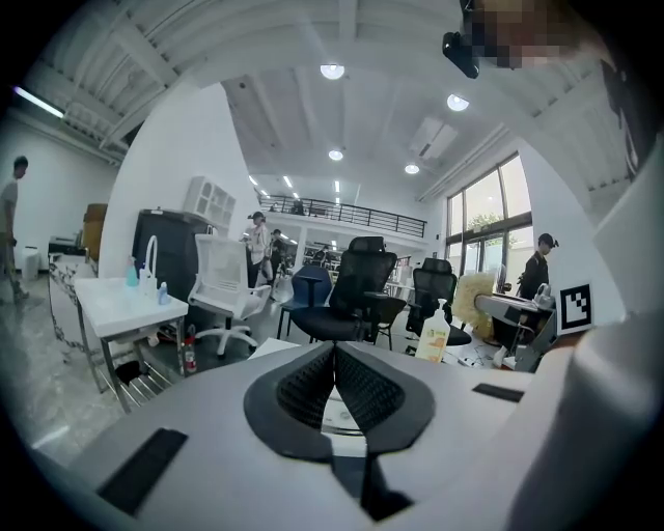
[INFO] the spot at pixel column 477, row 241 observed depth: 361.0 cm
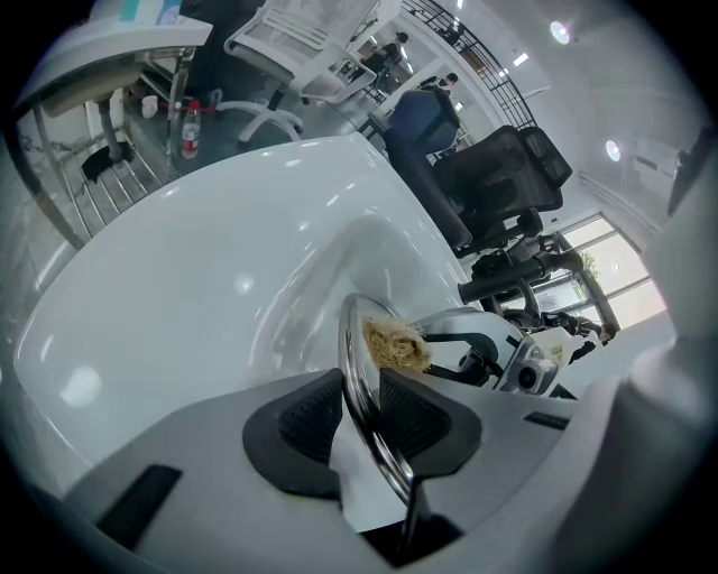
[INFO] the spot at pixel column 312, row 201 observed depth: 13.5 cm
